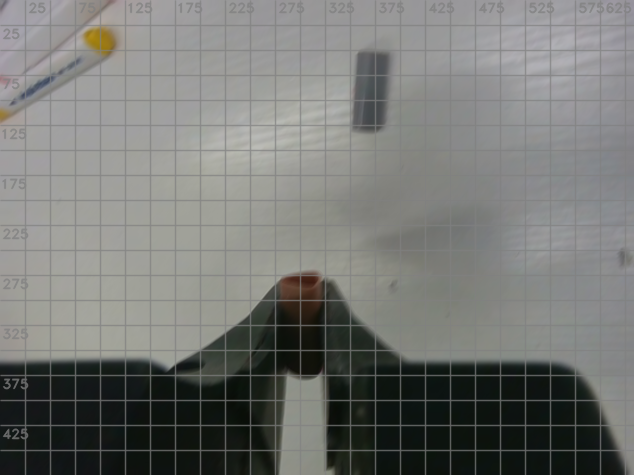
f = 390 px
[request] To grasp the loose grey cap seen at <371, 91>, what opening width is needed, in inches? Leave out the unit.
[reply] 0.5
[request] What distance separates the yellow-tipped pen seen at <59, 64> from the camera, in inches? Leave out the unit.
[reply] 7.8
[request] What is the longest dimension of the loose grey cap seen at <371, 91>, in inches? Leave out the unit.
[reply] 1.2
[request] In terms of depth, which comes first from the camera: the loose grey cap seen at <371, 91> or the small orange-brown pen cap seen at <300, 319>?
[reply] small orange-brown pen cap
